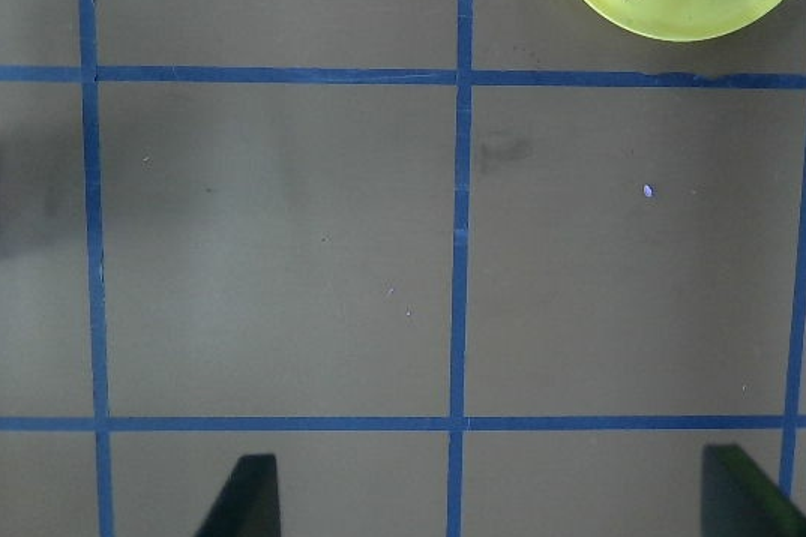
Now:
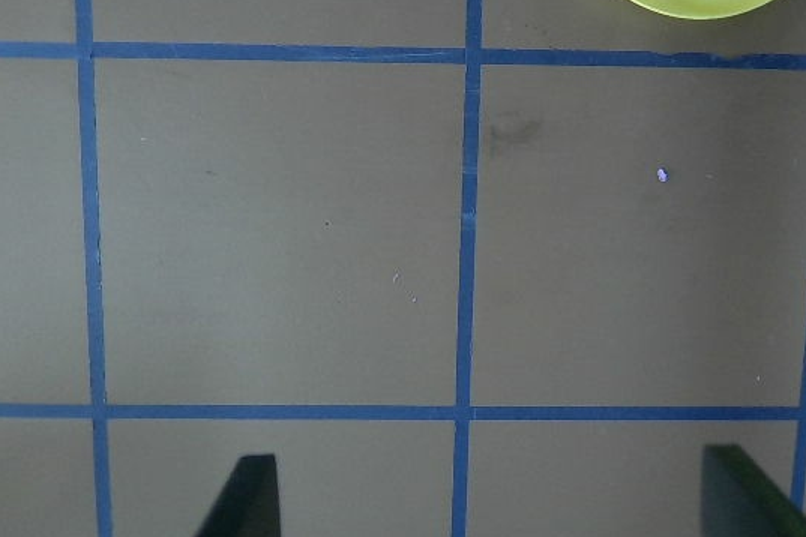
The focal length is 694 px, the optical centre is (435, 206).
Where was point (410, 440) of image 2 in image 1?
[405, 450]
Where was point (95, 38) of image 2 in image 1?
[99, 62]
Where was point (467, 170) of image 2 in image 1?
[459, 187]
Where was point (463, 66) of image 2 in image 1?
[454, 87]
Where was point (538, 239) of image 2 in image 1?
[528, 253]
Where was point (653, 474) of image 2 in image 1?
[643, 482]
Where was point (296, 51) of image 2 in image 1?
[293, 74]
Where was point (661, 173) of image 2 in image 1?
[646, 189]
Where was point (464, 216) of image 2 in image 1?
[457, 232]
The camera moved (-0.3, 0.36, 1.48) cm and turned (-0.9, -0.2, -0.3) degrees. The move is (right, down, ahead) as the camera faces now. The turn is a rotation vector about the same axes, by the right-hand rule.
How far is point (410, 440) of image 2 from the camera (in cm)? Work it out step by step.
Match in image 1: (405, 450)
Lens distortion: small
Corrected for the turn = (405, 450) rotated by (0.9, 0.2, 0.3) degrees = (406, 438)
Shift in x = 406 - 410 = -4 px, too small to triangulate
Depth by eye ~ 48.1 cm
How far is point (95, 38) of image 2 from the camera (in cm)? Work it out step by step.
Match in image 1: (99, 62)
Lens distortion: small
Corrected for the turn = (99, 62) rotated by (0.9, 0.2, 0.3) degrees = (102, 49)
Shift in y = 49 - 38 = 11 px
Pixels from centre = 49 - 206 = -157 px
Depth = (focal length * move down - pixels from centre * move ahead) / shift = (694 * 0.36 - (-157) * 1.48) / 11 = (249.84 - (-232.36)) / 11 = 482.2 / 11 = 43.8 cm
